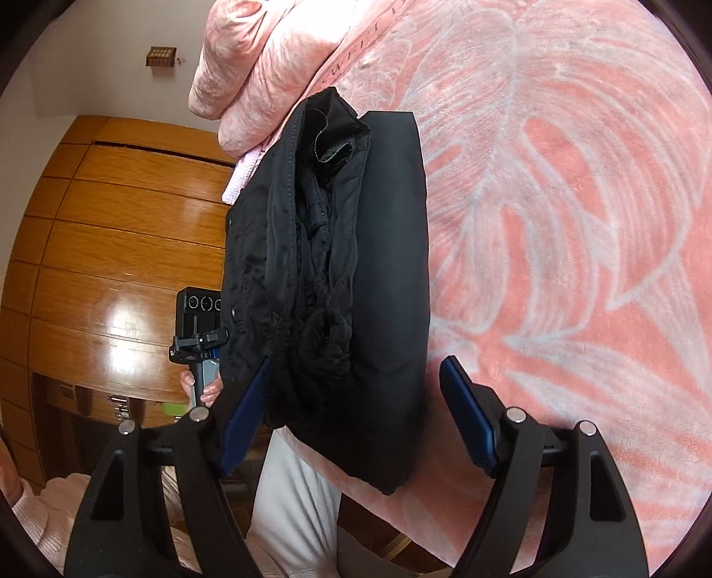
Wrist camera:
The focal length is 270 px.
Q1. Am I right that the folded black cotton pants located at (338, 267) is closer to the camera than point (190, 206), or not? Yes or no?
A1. Yes

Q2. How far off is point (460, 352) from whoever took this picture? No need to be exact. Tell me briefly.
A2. The distance between the lens and point (460, 352) is 0.12 m.

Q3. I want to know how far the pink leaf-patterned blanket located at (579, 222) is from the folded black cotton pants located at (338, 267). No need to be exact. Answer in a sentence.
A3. The segment joining the pink leaf-patterned blanket located at (579, 222) and the folded black cotton pants located at (338, 267) has a length of 0.11 m.

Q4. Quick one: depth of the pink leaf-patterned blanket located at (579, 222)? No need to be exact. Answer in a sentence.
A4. The z-distance from the camera to the pink leaf-patterned blanket located at (579, 222) is 0.08 m.

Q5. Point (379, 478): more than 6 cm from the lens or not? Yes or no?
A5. Yes

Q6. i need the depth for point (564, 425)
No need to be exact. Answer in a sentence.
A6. From where the picture was taken, point (564, 425) is about 0.07 m away.

